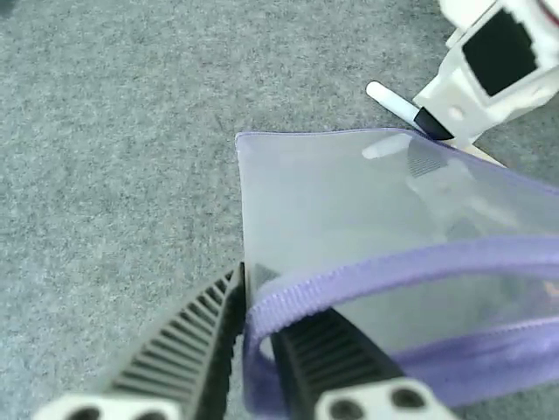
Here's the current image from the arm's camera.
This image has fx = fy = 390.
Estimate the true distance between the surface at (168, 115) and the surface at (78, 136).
7.3 centimeters
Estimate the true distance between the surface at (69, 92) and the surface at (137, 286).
17.2 centimeters
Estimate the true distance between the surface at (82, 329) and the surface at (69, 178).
11.2 centimeters
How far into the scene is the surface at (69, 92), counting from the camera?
32.3 centimeters
